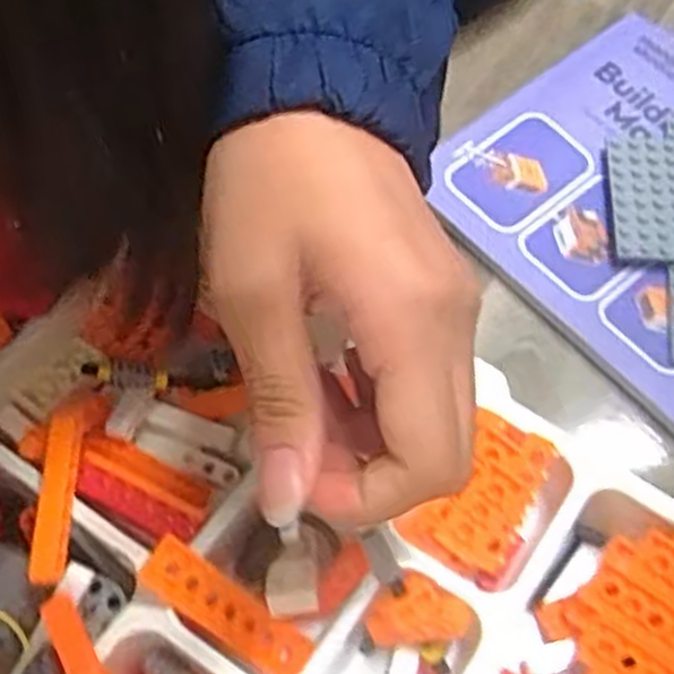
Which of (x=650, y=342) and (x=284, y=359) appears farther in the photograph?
(x=650, y=342)

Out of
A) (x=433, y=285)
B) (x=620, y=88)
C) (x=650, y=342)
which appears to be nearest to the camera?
(x=433, y=285)

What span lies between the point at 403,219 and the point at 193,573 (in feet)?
0.429

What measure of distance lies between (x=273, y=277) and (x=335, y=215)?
0.022 meters

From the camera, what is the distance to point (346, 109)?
0.232 metres

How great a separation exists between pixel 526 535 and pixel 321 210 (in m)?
0.142

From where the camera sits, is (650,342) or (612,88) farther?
(612,88)

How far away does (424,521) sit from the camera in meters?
0.291

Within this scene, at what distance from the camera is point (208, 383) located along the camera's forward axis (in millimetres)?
332

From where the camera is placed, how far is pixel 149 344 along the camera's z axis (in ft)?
1.072

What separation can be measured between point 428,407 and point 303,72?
0.307 feet

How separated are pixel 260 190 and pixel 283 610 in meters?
0.138

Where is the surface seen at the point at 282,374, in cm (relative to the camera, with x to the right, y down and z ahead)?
(-1.3, 1.0, 22.8)

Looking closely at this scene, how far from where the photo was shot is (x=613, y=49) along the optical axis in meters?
0.407

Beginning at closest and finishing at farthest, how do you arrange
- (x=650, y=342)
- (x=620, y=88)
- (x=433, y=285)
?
(x=433, y=285)
(x=650, y=342)
(x=620, y=88)

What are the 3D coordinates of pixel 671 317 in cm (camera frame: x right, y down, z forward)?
(13.3, -0.8, 34.5)

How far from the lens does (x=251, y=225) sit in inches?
8.79

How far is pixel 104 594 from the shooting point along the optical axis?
0.295 m

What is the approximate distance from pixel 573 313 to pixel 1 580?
0.226 metres

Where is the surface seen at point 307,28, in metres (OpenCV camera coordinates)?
(-0.007, -0.082, 0.237)

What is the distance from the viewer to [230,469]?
320 millimetres

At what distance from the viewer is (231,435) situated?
327 mm

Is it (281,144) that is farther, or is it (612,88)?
(612,88)
